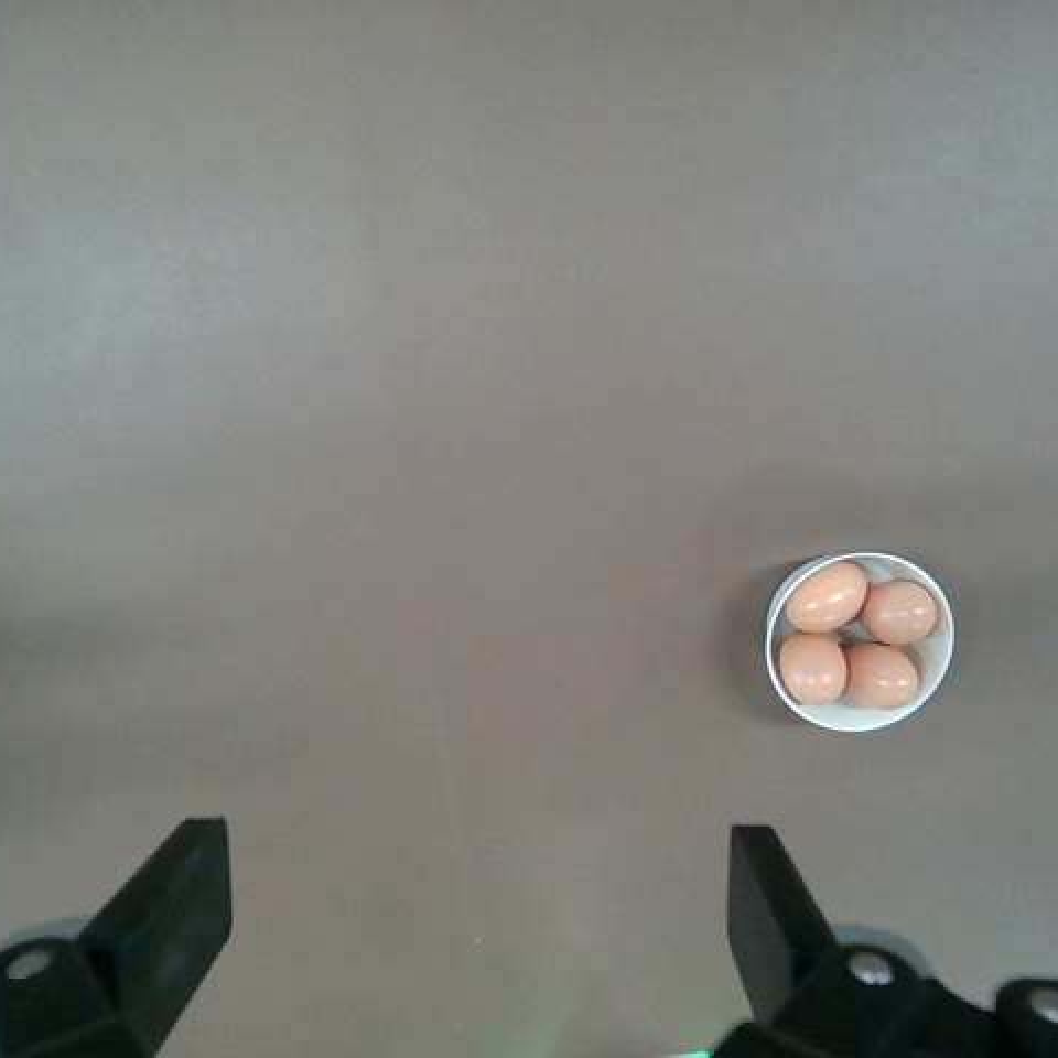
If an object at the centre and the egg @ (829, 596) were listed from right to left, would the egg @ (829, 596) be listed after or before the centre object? before
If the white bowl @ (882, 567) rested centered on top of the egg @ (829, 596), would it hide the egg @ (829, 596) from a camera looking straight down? yes
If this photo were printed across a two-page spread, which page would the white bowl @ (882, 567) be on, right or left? right
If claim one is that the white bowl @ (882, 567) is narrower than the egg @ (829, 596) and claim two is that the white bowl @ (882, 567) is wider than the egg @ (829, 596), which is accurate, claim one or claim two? claim two
